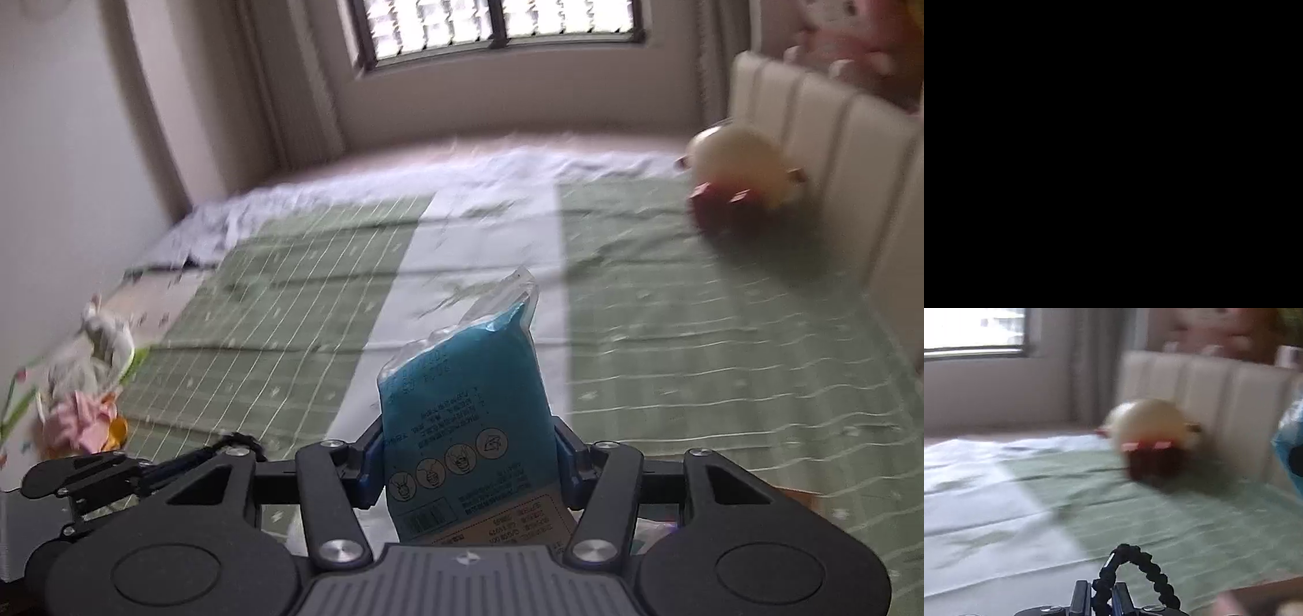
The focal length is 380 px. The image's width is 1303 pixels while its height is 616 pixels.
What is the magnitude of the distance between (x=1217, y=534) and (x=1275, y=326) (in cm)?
92.7

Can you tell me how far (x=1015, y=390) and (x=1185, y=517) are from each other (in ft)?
5.21

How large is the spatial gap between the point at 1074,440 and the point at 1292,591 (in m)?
0.97

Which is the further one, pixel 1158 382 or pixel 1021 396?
pixel 1021 396

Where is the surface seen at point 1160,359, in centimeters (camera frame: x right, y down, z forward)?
(16.1, -35.1, 125.8)

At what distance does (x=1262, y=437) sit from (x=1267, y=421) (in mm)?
45

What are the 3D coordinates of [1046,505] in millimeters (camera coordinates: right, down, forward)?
(-142, 93, 801)

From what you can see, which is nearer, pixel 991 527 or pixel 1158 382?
pixel 991 527

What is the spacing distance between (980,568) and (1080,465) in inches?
21.67

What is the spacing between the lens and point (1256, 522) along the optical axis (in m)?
0.79

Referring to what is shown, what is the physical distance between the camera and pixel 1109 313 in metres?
2.07

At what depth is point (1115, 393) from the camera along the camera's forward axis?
218.7 centimetres

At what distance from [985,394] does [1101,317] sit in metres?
0.78

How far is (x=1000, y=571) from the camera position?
559 millimetres

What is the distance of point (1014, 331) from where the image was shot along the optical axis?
2.08 metres

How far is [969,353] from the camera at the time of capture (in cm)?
195.7

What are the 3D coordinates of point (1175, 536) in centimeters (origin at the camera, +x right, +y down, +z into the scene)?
(11.7, 14.0, 70.5)

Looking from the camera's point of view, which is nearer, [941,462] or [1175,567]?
[1175,567]

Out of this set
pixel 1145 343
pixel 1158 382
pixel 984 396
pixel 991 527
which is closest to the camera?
pixel 991 527

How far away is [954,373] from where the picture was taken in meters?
1.91

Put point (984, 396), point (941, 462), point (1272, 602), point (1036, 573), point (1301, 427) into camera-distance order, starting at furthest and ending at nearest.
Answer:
point (984, 396)
point (941, 462)
point (1036, 573)
point (1272, 602)
point (1301, 427)

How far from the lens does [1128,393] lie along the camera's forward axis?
4.630 ft

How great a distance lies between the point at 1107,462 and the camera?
43.40 inches
